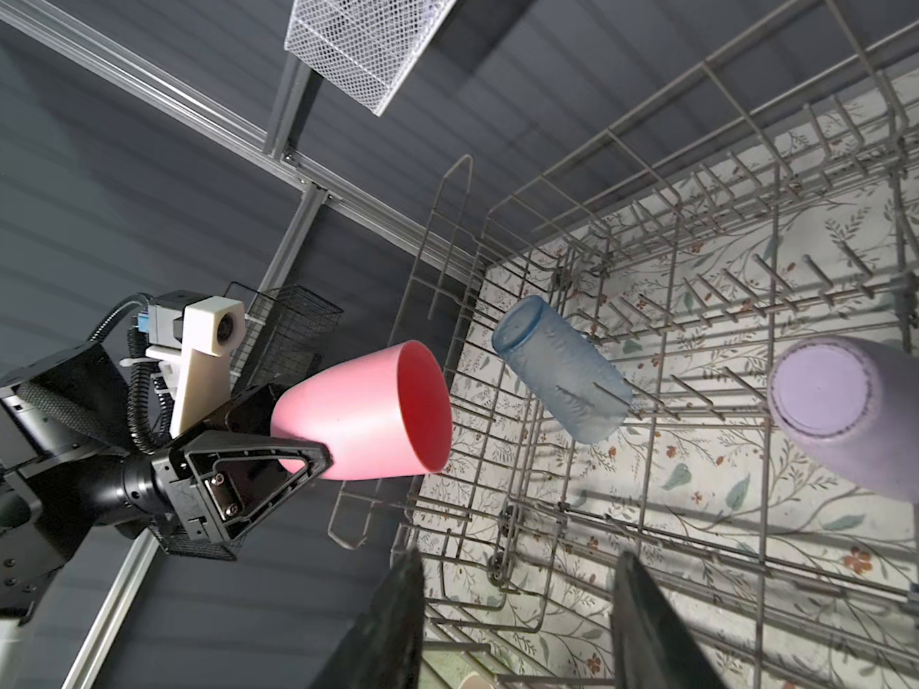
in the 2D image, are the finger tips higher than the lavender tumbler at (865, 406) No.
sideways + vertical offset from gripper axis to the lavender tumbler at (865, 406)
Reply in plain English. The in-plane displacement from the gripper axis to the lavender tumbler at (865, 406) amounts to 15.1 cm to the right and 3.3 cm down.
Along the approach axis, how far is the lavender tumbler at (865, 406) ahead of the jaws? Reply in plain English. Measured along the approach axis, the fingertips are short of the lavender tumbler at (865, 406) by 10.1 cm.
